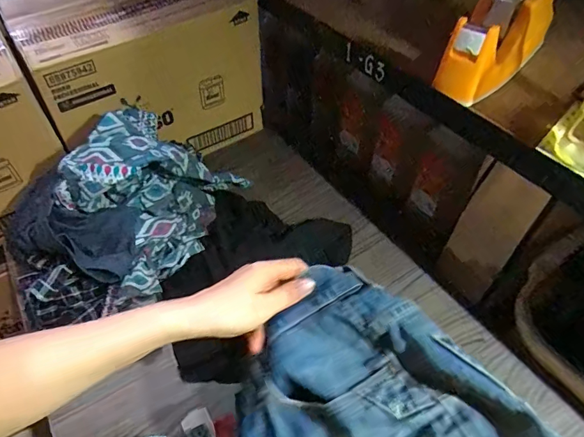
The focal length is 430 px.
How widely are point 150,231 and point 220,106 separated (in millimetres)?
319

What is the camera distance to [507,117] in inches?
21.92

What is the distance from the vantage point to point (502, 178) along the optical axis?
691mm

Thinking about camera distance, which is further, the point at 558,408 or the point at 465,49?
the point at 558,408

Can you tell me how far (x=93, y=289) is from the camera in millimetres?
636

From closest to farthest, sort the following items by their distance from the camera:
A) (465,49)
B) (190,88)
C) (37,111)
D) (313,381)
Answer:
(313,381) → (465,49) → (37,111) → (190,88)

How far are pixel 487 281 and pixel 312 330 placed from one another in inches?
18.14

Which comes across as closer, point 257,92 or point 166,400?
point 166,400

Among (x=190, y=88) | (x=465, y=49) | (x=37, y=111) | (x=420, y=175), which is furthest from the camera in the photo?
(x=420, y=175)

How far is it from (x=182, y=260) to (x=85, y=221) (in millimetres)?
159

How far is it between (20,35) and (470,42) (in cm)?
66.7

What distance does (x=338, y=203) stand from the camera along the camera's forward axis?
0.801 m

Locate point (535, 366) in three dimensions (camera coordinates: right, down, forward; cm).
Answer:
(35.0, 21.7, 67.8)

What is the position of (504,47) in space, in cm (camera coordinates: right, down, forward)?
(24.6, -20.2, 53.5)

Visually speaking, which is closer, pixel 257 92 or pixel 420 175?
pixel 257 92

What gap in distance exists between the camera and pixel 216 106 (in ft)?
2.729

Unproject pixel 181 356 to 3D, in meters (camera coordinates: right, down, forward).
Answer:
(-0.159, 0.198, 0.598)

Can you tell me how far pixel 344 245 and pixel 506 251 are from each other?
0.252m

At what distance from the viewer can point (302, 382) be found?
0.395 metres

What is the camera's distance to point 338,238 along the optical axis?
0.725 m

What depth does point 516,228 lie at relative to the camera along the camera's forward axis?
697 mm

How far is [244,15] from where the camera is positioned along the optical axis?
2.408 feet

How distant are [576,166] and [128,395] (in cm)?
60.6
